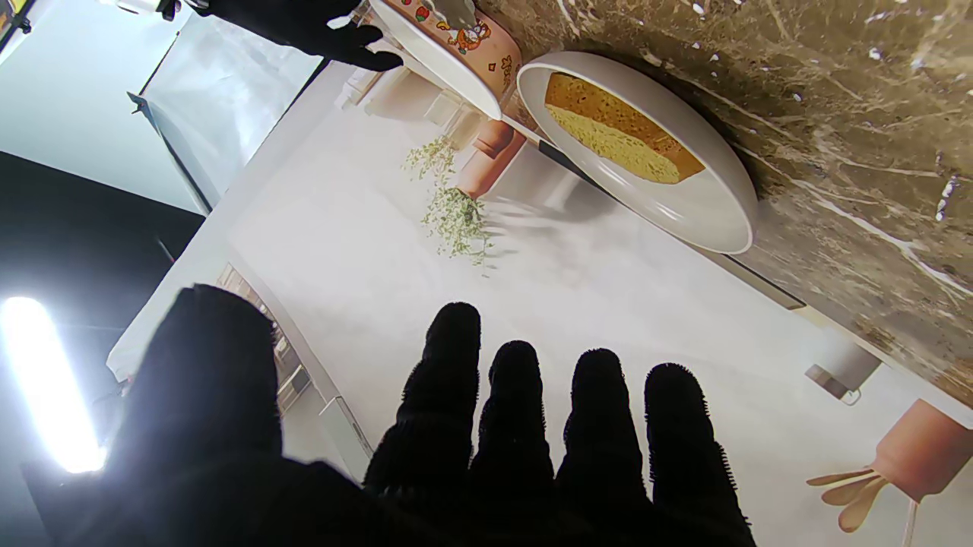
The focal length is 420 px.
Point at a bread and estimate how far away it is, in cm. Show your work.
Location: (596, 116)
Edges: (547, 86), (685, 177)
Apparent span = √((685 − 547)² + (177 − 86)²) = 165 px
Actual span ≈ 13.9 cm
Distance = focal length × actual span / apparent span = 420 × 13.9 / 165 = 35.4 cm
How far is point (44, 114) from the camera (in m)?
1.885
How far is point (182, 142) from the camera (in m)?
1.734
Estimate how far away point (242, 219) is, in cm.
107.4
